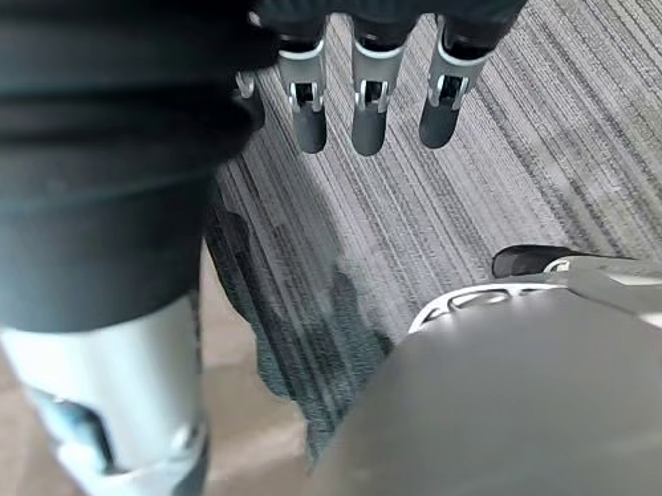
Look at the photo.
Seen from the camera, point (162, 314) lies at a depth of 6.4 cm.
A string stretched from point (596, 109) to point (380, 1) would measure 64.0 cm.
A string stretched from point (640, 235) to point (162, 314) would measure 64.7 cm.
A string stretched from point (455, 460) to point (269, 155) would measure 66.0 cm.
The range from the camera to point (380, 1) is 7.2 cm.
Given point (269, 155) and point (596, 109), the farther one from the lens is point (269, 155).
